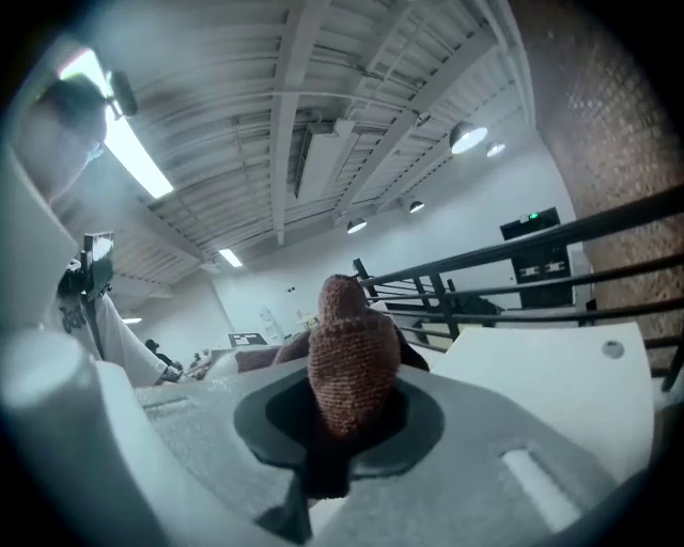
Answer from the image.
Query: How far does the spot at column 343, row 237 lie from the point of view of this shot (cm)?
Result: The camera is 539cm from the spot at column 343, row 237.
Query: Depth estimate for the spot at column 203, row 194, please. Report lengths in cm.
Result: It's about 172cm away.
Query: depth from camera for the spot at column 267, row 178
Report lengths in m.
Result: 2.20m from the camera.
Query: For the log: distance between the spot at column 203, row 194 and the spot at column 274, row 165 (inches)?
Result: Somewhere around 44in.
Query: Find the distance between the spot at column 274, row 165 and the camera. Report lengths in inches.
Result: I'd say 69in.
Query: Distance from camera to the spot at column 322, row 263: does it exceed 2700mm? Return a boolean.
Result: True
